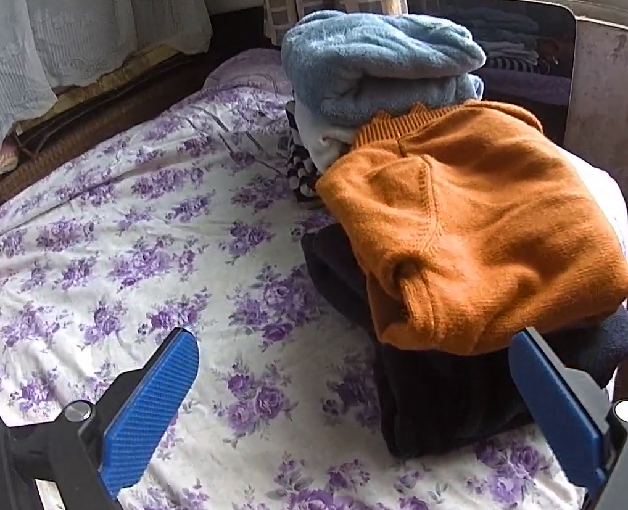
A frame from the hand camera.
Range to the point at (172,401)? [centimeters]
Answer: I'd estimate 9.6 cm.
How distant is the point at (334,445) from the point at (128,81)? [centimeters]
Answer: The distance is about 83.2 cm.
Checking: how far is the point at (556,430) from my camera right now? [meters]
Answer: Estimated at 0.070 m.
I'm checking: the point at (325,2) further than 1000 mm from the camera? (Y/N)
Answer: N
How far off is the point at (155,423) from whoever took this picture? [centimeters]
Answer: Looks like 8.5 cm.
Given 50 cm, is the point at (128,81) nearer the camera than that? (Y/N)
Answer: N
